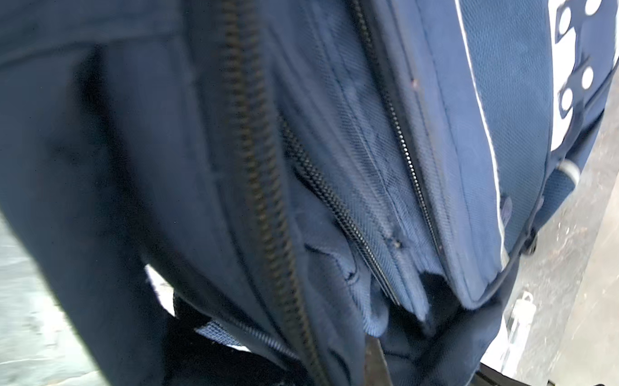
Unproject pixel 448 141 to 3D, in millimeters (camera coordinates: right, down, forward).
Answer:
(51, -18, 104)

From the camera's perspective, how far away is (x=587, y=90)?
0.22 m

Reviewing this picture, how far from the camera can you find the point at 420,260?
13.3 cm

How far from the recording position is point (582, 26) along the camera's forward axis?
0.599 ft

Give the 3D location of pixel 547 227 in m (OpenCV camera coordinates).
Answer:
(0.366, 0.050, 0.418)

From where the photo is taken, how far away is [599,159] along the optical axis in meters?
0.47

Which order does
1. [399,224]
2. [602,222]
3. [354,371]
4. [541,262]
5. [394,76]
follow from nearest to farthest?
[354,371], [394,76], [399,224], [541,262], [602,222]

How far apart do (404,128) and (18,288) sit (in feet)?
0.56

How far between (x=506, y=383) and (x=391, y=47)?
7.91 inches

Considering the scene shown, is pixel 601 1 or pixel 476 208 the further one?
pixel 601 1

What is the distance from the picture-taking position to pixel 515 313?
0.41 meters

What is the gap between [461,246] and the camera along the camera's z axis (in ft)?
0.43

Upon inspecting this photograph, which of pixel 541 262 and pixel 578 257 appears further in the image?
pixel 578 257

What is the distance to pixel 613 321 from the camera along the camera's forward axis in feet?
1.81

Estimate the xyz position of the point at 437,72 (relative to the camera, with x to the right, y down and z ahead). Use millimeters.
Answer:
(41, -36, 92)

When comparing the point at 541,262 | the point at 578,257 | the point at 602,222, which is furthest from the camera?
the point at 602,222

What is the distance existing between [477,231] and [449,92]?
68 mm

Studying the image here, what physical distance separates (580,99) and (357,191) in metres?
0.25

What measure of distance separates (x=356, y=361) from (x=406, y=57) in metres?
0.08

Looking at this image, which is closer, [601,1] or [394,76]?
[394,76]

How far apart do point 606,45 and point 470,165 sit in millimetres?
217

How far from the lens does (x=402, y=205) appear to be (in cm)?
11.5

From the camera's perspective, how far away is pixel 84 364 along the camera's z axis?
6.64 inches
